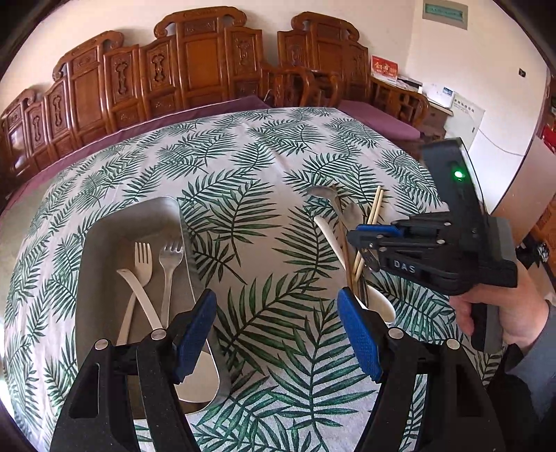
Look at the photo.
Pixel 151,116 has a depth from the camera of 35.3 in.
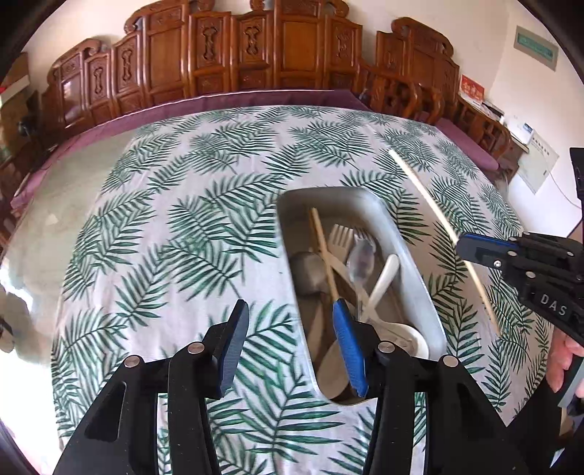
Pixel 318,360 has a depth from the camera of 7.1 in.
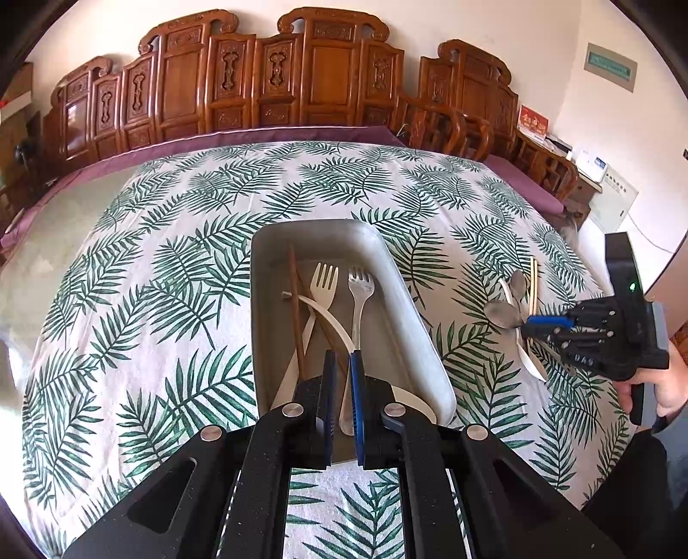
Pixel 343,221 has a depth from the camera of 10.1 in.
